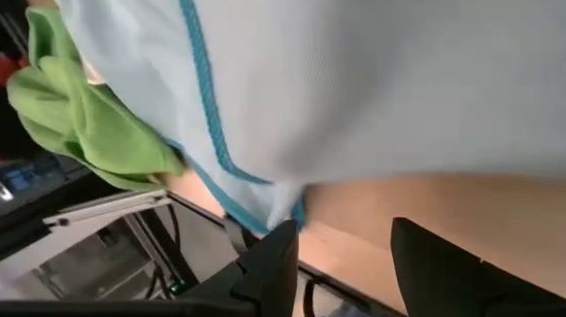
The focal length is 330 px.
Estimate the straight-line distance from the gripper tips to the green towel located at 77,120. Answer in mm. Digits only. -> 235
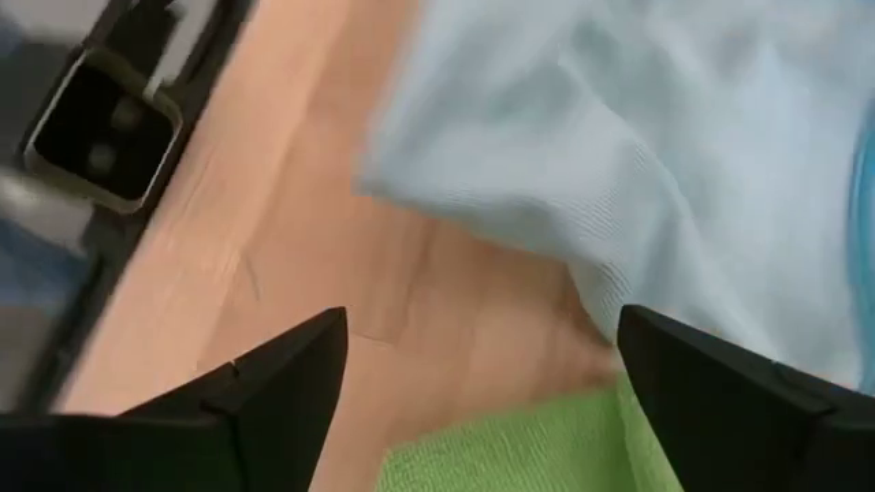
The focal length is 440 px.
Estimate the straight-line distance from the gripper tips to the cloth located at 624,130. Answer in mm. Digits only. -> 91
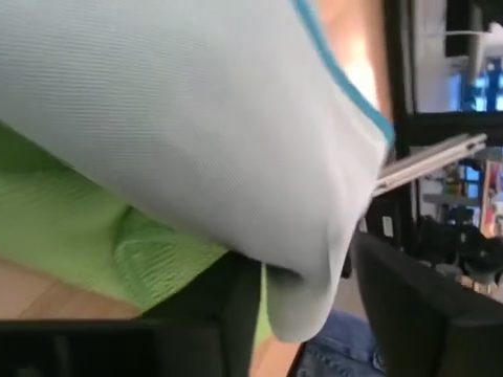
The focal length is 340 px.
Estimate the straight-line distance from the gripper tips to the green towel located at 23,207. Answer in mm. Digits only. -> 82
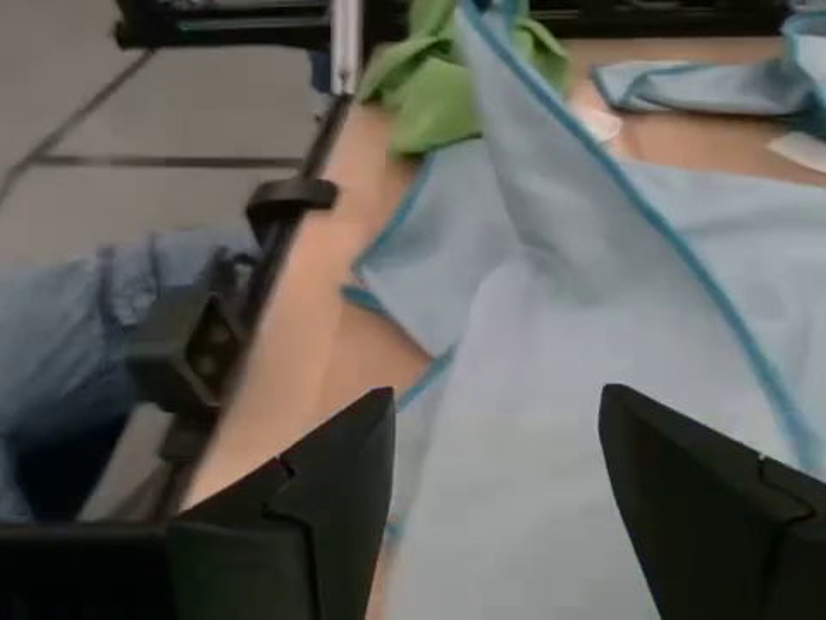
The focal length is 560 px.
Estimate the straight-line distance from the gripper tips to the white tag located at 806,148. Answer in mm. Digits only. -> 398
